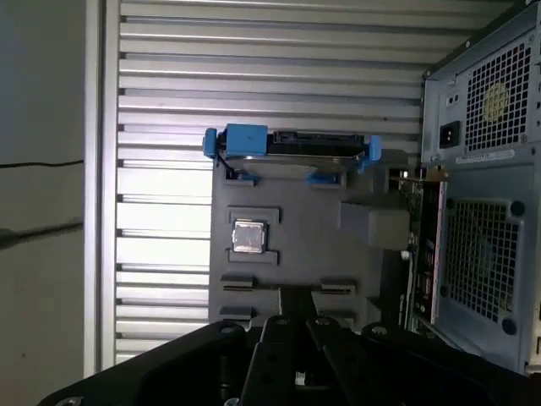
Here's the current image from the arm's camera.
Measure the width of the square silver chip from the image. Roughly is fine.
4 cm
